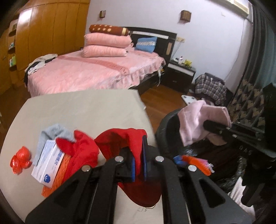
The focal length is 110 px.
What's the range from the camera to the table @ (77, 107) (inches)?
13.2 inches

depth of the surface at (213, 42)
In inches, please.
49.4 inches

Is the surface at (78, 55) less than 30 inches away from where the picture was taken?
no

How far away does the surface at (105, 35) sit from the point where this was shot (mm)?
1017 millimetres

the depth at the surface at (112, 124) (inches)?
11.9 inches

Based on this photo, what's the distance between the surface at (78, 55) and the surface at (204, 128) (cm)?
183.3 centimetres

